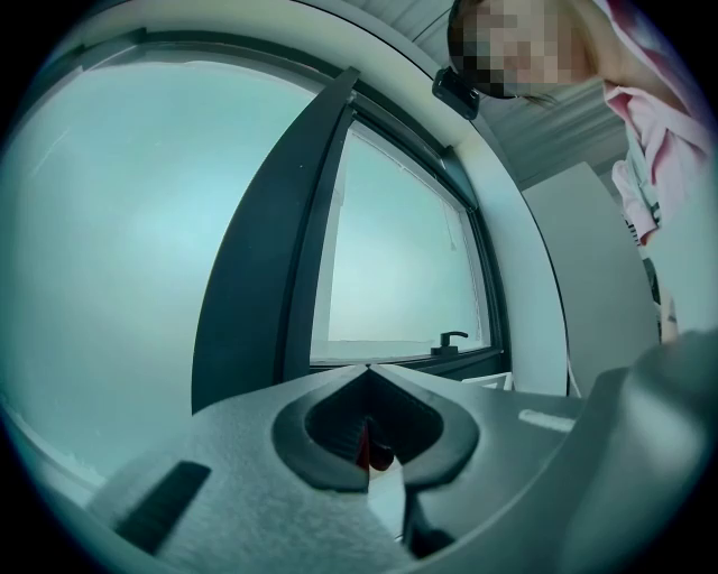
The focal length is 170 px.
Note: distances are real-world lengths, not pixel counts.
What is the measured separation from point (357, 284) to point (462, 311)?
19.15 inches

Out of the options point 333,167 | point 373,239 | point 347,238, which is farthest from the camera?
point 373,239

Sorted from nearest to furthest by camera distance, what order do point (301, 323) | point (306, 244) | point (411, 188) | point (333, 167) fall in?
1. point (301, 323)
2. point (306, 244)
3. point (333, 167)
4. point (411, 188)

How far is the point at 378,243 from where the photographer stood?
42.8 centimetres

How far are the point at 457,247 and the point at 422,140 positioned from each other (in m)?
0.93

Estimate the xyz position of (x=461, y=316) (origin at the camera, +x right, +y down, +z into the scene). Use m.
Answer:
(0.379, 0.127, 0.590)

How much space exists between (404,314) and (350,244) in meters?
0.21

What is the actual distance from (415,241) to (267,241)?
46.2cm

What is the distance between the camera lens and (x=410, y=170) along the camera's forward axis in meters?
0.65

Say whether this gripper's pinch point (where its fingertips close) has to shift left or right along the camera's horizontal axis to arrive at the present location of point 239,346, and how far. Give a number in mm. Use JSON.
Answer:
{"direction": "left", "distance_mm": 120}

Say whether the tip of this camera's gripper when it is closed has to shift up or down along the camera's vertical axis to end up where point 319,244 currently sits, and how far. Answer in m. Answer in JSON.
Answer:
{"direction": "up", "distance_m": 0.109}

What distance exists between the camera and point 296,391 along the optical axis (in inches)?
2.83

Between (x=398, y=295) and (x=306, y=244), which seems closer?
(x=306, y=244)

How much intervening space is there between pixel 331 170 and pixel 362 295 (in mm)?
258

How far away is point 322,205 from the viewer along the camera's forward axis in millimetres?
255

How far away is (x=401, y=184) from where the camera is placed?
1.910 feet

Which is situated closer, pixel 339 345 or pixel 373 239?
pixel 339 345

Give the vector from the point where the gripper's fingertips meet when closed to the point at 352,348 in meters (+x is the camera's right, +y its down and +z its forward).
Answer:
(-0.026, 0.072, 0.207)

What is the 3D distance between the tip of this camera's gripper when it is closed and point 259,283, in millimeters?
130

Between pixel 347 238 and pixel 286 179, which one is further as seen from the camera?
pixel 347 238

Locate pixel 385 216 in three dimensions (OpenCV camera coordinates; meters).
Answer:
(0.067, -0.195, 0.474)

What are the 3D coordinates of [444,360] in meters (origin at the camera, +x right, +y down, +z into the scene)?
(0.200, 0.188, 0.370)

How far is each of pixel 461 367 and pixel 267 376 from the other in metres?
0.47

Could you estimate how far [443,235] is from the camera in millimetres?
667

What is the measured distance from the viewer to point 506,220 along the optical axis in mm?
710

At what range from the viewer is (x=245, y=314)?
0.14 metres

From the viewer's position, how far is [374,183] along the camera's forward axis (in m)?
0.49
